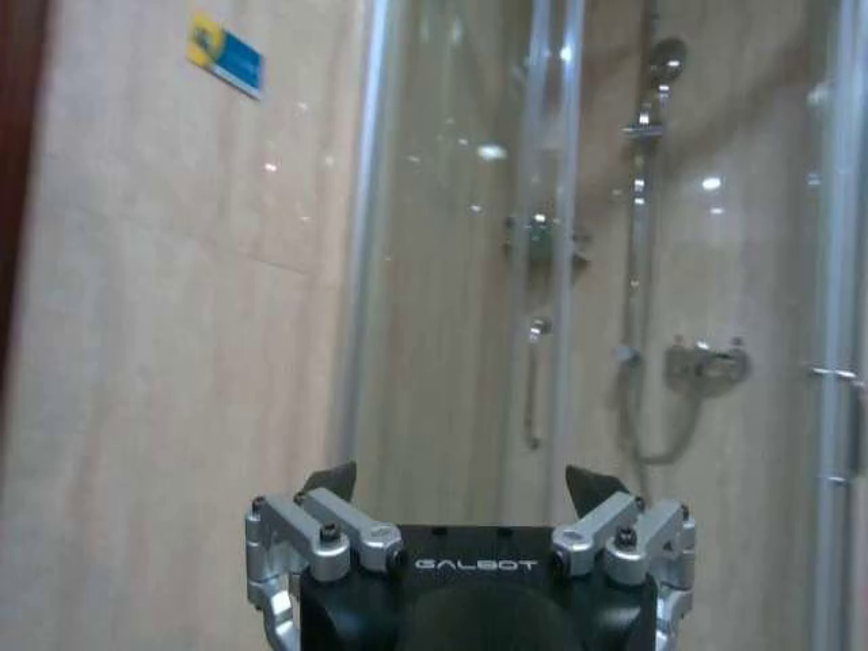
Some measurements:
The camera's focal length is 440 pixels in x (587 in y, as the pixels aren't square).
Question: In the real world, how wide is the wall sign (centimeters)?
Answer: About 6.5 cm

Question: Guess how far the wall sign is from the lens. Give it in centimeters.
Answer: About 71.4 cm

